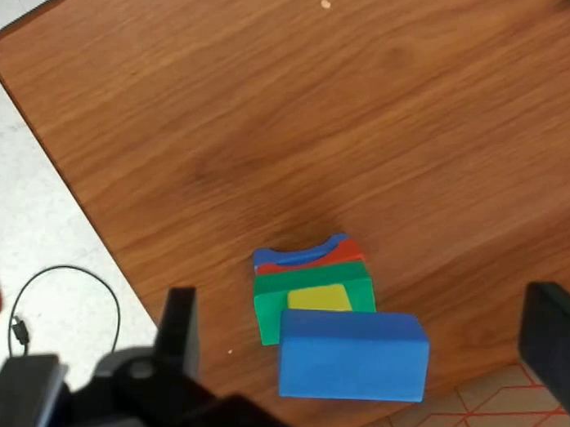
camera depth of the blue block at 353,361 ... 246 millimetres
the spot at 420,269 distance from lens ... 404 millimetres
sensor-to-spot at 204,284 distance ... 403 millimetres
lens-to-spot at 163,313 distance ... 136 millimetres
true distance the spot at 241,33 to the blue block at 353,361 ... 208 millimetres
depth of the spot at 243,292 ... 405 millimetres
